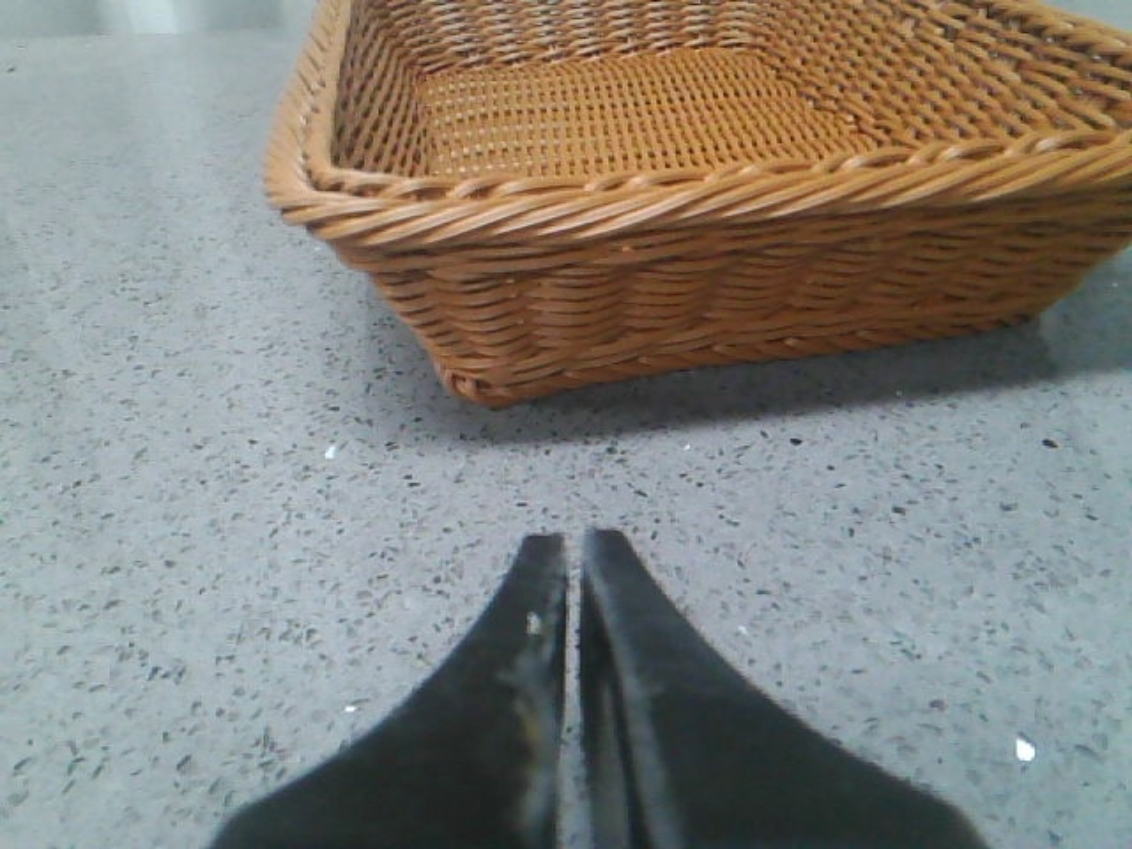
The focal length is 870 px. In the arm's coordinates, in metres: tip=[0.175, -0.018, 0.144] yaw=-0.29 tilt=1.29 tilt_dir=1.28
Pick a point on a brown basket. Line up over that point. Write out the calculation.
Brown basket: pixel (588, 190)
Spot straight below the gripper: (559, 791)
Error right in the picture: about 0.005 m
Error up in the picture: about 0.085 m
Picture right, in the arm's axes = (cos(yaw), sin(yaw)) = (cos(-0.29), sin(-0.29)) = (0.958, -0.286)
Picture up, in the arm's axes = (-sin(yaw), cos(yaw)) = (0.286, 0.958)
Move = error right * picture right + error up * picture up = 0.005 * (0.958, -0.286) + 0.085 * (0.286, 0.958) = (0.029, 0.080) m
New position = tip + move = (0.175, -0.018) + (0.029, 0.080) = (0.204, 0.062) m
Length of the move = sqrt(0.029^2 + 0.080^2) = 0.085 m
Lined up already (within 0.02 m)? 0.085 >= 0.02, so no
